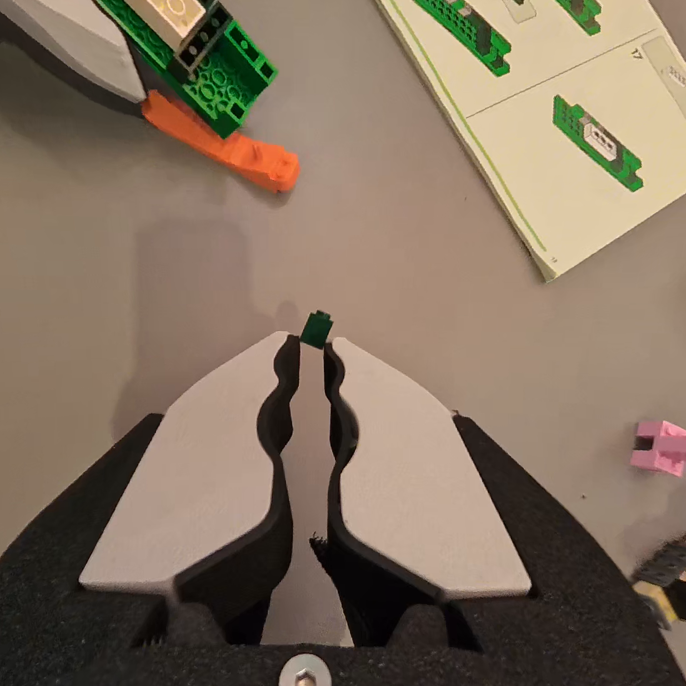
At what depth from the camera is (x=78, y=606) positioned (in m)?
0.055

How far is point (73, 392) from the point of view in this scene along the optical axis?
0.167 meters

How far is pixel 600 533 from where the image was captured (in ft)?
0.738

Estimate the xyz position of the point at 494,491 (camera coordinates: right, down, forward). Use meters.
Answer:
(0.026, 0.026, 0.078)

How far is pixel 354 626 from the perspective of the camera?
0.176 metres

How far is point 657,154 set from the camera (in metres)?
0.288

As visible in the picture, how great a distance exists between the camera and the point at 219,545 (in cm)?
6.5

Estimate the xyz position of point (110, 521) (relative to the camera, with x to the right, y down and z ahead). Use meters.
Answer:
(-0.038, 0.029, 0.067)

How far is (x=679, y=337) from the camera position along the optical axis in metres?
0.266

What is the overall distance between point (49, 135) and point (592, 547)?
233 millimetres

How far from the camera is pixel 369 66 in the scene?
24.3 centimetres

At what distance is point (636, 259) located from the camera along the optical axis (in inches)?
10.61

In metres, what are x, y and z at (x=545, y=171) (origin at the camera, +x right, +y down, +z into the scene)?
(0.107, -0.091, 0.260)

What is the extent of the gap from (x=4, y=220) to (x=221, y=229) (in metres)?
0.086
